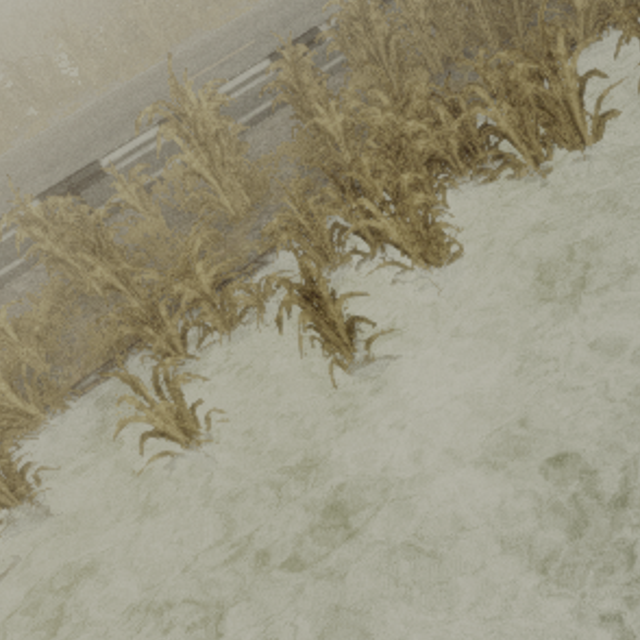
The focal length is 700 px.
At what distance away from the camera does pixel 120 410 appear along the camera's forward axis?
8.29 metres

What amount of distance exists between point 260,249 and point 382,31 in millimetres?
3339

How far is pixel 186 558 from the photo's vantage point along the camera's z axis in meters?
6.64

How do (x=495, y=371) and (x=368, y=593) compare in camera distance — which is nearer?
(x=368, y=593)

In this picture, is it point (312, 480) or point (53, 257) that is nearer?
point (312, 480)

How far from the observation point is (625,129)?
7.45 m

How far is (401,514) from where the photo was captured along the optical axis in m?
5.82

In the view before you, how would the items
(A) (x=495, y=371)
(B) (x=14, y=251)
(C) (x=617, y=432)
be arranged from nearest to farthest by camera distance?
1. (C) (x=617, y=432)
2. (A) (x=495, y=371)
3. (B) (x=14, y=251)

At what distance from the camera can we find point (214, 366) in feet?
27.1

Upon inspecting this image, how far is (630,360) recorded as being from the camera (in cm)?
552

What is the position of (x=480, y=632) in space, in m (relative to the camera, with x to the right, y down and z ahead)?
(1.08, 1.99, 4.91)

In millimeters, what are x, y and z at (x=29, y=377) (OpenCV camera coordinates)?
(-3291, 569, 8684)

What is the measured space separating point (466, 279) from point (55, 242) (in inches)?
192

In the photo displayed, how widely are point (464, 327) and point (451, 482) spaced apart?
165 centimetres

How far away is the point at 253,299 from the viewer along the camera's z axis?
760cm

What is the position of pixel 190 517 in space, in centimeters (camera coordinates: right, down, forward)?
(-113, 172, 696)

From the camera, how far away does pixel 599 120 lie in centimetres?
683

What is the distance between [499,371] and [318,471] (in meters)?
1.84

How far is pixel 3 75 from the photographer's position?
30.6m

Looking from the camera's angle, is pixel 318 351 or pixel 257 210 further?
pixel 257 210

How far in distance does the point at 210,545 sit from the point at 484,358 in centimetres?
289

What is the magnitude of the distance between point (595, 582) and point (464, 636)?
3.06 ft

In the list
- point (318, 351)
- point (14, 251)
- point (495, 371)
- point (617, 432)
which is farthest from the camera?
point (14, 251)
